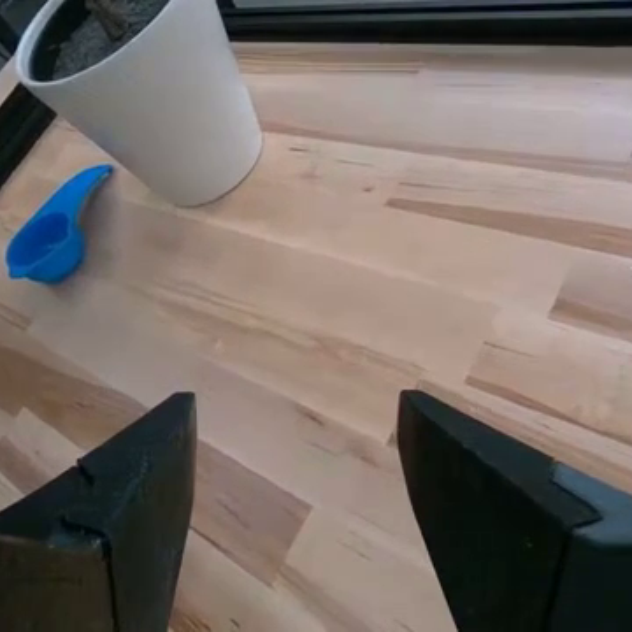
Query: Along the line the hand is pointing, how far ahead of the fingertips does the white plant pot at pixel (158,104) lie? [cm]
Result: Approx. 26.8 cm.
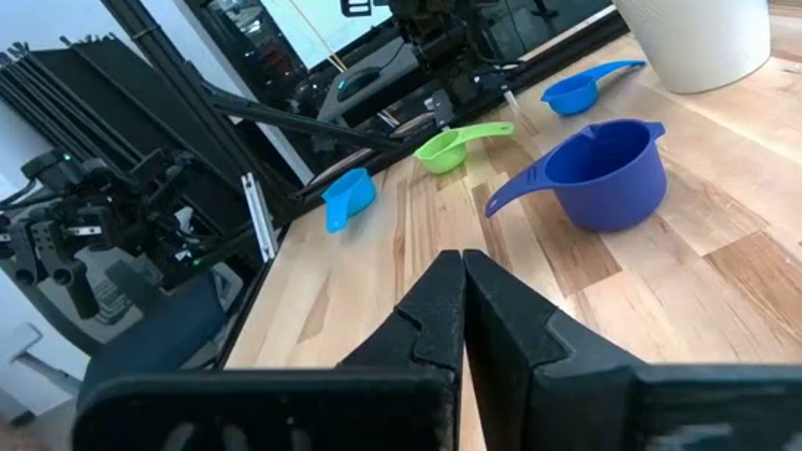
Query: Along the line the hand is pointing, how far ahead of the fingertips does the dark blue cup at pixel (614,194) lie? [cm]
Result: Approx. 21.8 cm.
